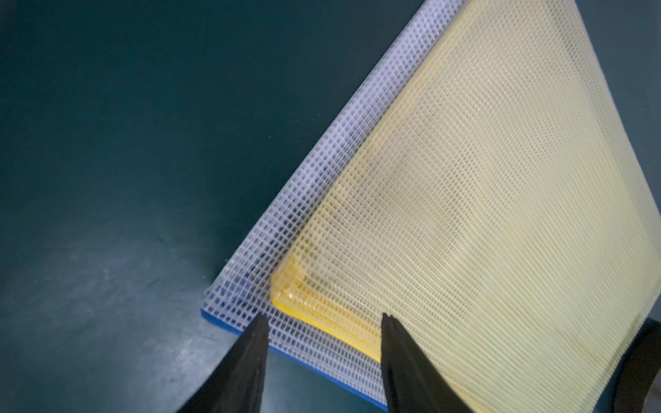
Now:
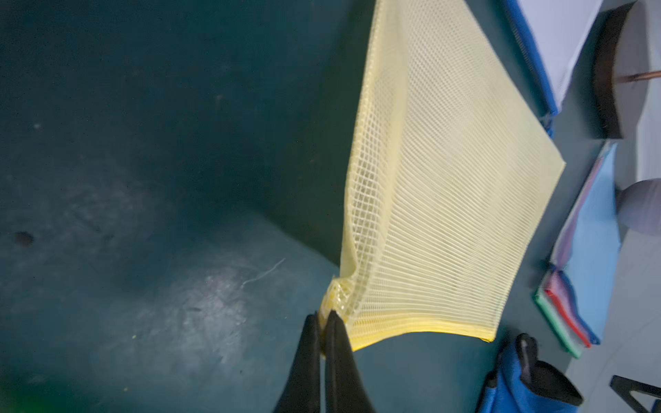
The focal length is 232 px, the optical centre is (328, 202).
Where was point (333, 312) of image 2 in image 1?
moved
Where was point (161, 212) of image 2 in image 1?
out of view
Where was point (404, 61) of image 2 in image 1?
out of view
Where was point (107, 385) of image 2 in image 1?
out of view
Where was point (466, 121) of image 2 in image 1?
out of view
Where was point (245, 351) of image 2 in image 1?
out of view
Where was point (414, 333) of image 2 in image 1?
out of view
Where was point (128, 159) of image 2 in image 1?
out of view
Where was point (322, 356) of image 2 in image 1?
on the gripper
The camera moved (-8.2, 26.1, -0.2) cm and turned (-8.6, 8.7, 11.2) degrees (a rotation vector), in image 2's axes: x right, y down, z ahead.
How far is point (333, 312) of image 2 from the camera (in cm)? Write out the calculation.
In image 1: it moved, so can't triangulate
Estimated depth ≈ 9.3 cm
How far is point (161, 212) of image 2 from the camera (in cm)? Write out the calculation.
In image 1: out of view, so can't triangulate
Estimated depth ≈ 10.6 cm
